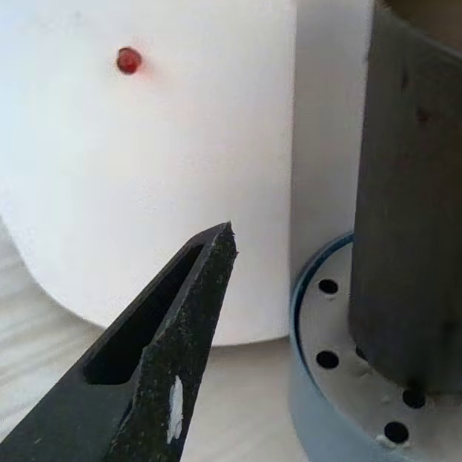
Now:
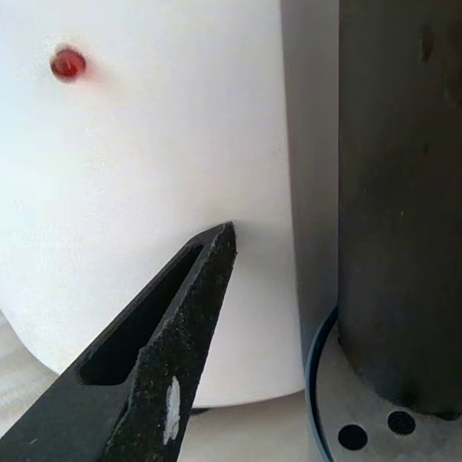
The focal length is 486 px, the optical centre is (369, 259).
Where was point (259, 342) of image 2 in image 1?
[254, 284]
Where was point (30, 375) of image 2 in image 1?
[46, 307]
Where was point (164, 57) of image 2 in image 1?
[204, 57]
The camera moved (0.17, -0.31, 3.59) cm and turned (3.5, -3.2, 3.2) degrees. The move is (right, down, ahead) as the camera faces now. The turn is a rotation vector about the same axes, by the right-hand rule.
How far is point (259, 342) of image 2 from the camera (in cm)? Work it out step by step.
Same point in image 1: (254, 284)
Lens distortion: small
Without the rotation = (254, 284) rotated by (-3.5, 3.2, -3.2) degrees = (284, 319)
Shift in x = 284 - 259 = 25 px
Pixels from centre = 284 - 369 = -85 px
Depth = (focal length * move right - pixels from centre * move ahead) / shift = (486 * 0.17 - (-85) * 3.59) / 25 = (82.62 - (-305.15)) / 25 = 387.77 / 25 = 15.5 cm
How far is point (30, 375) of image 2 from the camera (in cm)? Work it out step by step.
Same point in image 1: (46, 307)
Lens distortion: too large to triangulate
Depth ~ 20.4 cm
